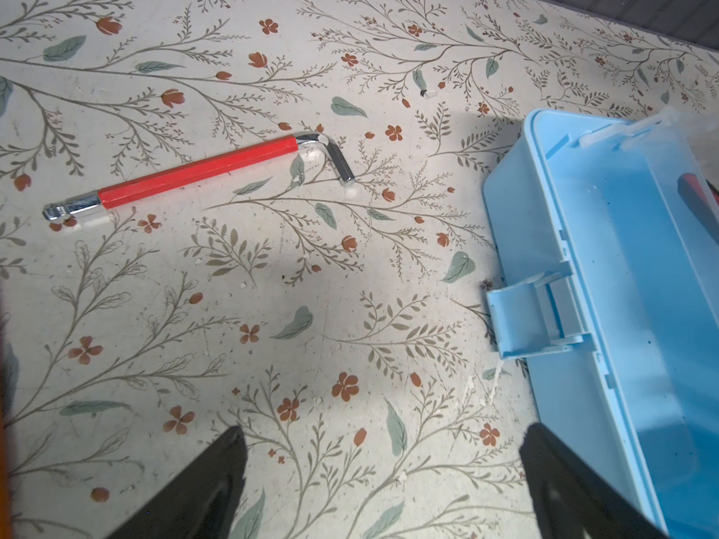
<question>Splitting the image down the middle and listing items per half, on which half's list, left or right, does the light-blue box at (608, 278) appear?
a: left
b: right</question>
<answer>b</answer>
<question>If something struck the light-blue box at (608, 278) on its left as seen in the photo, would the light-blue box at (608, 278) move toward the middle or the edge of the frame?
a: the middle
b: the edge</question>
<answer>b</answer>
